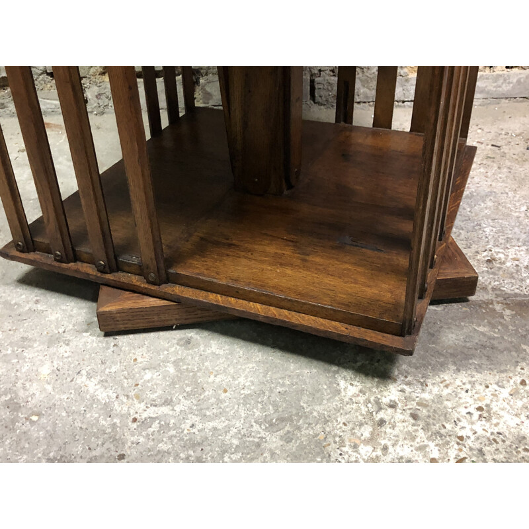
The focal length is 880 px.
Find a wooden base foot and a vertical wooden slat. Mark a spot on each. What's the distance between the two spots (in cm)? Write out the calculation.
Wooden base foot: at (187, 314), depth ≈ 111.8 cm
Vertical wooden slat: at (422, 197), depth ≈ 91.6 cm
Difference across the image ≈ 29.3 cm
Depth difference = 111.8 - 91.6 = 20.2 cm
Total distance = sqrt(difference across the image^2 + depth difference^2) = sqrt(29.3^2 + 20.2^2) = 35.6 cm
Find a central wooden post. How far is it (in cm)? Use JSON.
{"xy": [263, 125], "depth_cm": 123.0}
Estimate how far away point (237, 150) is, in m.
1.26
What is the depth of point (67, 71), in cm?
98.8
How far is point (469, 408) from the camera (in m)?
1.02
